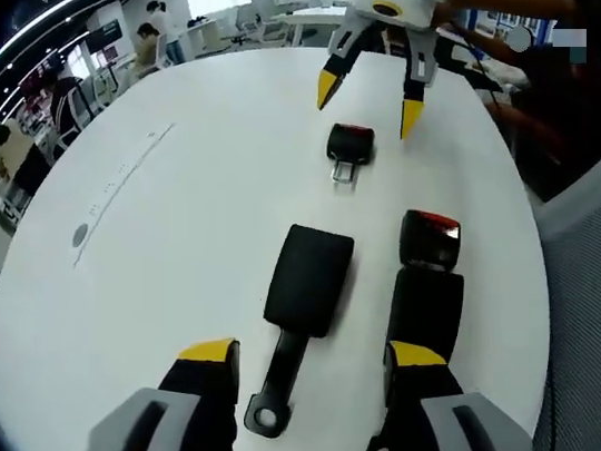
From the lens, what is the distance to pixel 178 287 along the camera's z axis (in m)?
0.19

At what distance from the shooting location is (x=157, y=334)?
0.539 feet

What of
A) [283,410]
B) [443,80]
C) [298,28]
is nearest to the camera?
[283,410]

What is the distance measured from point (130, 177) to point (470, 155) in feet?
1.62

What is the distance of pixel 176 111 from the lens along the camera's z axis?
0.38 m

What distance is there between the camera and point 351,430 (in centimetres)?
11.7

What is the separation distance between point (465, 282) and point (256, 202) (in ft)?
0.70

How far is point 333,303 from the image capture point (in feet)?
0.50

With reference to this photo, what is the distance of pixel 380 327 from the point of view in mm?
159

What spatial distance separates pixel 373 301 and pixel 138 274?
0.23m

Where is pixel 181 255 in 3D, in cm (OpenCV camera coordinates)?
(-11.4, 2.8, 20.6)

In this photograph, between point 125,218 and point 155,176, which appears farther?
point 155,176

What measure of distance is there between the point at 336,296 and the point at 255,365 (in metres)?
0.08

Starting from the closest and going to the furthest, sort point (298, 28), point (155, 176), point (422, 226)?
point (422, 226) < point (155, 176) < point (298, 28)

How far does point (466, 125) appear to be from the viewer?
297 mm

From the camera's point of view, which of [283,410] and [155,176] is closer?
[283,410]

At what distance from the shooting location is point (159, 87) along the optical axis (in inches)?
20.22

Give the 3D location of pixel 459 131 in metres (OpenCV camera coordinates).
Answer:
(0.244, -0.147, 0.285)

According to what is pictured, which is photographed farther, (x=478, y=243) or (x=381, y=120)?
(x=381, y=120)

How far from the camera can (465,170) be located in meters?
0.24

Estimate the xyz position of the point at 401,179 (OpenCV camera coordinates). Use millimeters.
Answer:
(108, -50, 235)

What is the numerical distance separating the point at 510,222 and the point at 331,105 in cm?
29.9

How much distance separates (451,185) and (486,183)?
6.4cm
